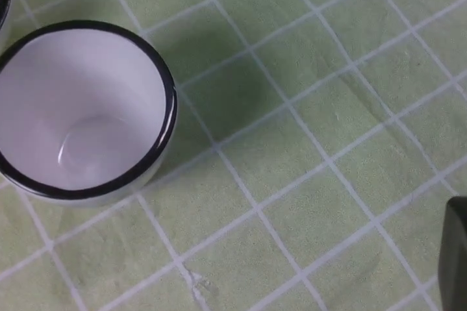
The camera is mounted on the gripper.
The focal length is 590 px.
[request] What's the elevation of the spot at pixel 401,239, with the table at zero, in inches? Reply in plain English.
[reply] The spot at pixel 401,239 is 0.0 inches above the table.
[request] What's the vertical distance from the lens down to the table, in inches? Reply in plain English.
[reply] The lens's height over the table is 12.1 inches.
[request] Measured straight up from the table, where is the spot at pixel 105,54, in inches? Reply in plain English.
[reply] Measured up from the table, the spot at pixel 105,54 is at 2.4 inches.
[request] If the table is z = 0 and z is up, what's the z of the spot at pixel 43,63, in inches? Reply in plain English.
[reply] Measured up from the table, the spot at pixel 43,63 is at 2.4 inches.
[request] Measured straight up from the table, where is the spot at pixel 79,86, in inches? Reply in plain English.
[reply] Relative to the table, the height of the spot at pixel 79,86 is 1.3 inches.
